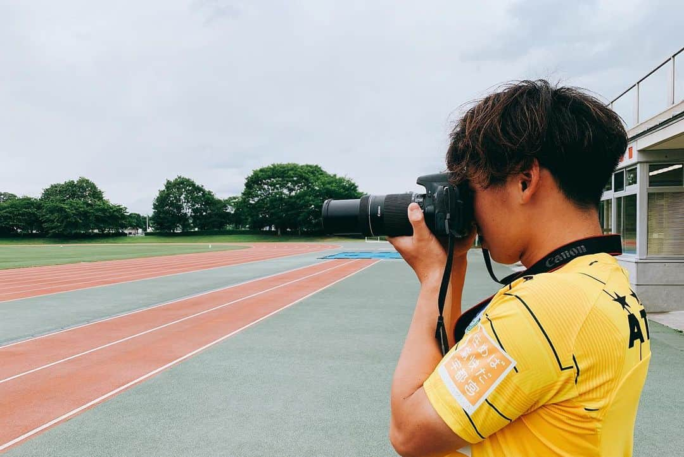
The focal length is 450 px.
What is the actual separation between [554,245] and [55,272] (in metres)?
18.4

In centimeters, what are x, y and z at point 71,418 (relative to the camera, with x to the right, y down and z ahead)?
(-210, 147, 347)

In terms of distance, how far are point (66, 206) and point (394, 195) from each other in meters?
74.9

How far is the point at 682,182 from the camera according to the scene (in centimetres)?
772

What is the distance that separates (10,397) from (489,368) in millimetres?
4678

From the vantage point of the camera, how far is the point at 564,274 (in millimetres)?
758

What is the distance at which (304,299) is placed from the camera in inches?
364

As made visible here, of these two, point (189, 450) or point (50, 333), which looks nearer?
point (189, 450)

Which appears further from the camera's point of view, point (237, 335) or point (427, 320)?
point (237, 335)

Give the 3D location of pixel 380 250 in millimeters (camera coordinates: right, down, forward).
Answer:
(2579, 1488, 29578)

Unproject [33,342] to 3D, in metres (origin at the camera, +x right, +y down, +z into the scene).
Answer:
(-4.02, 1.49, 5.82)

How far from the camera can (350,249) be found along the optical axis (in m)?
33.2

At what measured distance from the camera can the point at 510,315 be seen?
73 cm

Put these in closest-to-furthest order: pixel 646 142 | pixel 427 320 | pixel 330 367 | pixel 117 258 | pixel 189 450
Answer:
1. pixel 427 320
2. pixel 189 450
3. pixel 330 367
4. pixel 646 142
5. pixel 117 258

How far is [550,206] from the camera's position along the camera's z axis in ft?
2.91

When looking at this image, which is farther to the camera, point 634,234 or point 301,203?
point 301,203

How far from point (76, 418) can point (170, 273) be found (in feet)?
40.7

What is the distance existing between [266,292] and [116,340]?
14.8ft

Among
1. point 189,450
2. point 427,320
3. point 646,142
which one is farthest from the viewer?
point 646,142

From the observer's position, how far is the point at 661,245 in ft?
25.7

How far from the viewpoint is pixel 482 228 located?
0.98 m

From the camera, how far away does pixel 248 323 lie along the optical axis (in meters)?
6.84

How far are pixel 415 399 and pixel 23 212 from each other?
8139 cm
